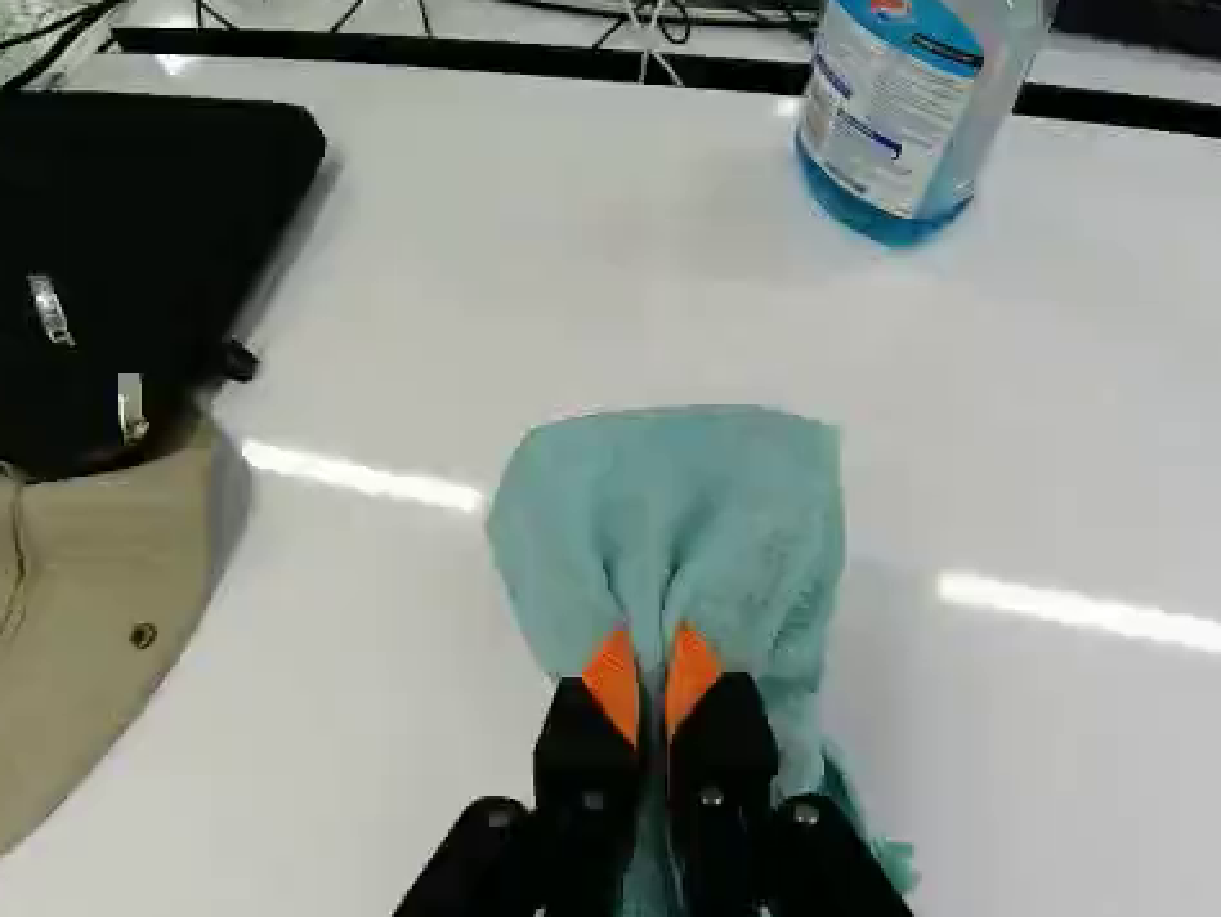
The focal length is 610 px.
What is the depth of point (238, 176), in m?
0.354
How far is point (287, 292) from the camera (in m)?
0.363
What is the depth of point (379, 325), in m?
0.350
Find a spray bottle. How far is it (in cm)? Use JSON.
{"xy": [895, 83], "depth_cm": 29.1}
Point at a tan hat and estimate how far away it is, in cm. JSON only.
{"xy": [39, 658], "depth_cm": 27.6}
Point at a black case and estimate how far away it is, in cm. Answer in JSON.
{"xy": [45, 258], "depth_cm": 31.5}
